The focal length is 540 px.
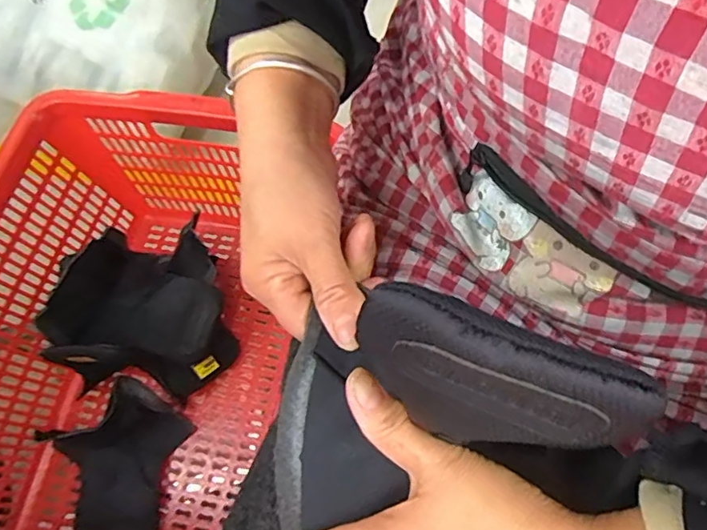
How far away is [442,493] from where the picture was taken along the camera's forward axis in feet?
0.72

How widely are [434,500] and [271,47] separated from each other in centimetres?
23.9

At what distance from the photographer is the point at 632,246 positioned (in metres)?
0.23

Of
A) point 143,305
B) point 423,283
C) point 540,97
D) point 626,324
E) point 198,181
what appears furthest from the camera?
point 198,181

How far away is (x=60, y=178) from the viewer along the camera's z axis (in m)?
0.73

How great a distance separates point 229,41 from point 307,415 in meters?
0.21

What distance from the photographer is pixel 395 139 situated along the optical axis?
1.134 feet

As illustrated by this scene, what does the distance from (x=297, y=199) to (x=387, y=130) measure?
0.355 ft

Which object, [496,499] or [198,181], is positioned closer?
[496,499]

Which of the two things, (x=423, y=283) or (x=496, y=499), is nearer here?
(x=496, y=499)

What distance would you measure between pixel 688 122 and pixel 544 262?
5.18 inches

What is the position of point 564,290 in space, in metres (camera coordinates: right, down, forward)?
(0.110, 0.013, 0.271)

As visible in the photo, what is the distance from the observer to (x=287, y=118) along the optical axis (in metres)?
0.29

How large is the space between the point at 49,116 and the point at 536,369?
0.71 meters

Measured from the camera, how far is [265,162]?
28.5cm

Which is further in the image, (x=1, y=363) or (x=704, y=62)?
(x=1, y=363)

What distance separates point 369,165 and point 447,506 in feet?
0.73

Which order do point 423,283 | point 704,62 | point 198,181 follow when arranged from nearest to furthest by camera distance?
point 704,62 < point 423,283 < point 198,181

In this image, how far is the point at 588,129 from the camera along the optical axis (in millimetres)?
173

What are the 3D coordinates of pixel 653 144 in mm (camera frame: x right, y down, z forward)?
(93, -37, 160)

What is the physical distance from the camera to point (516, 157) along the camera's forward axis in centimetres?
25.3

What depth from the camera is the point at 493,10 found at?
166 mm

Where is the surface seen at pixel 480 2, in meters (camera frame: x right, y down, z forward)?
(0.041, -0.083, 0.168)
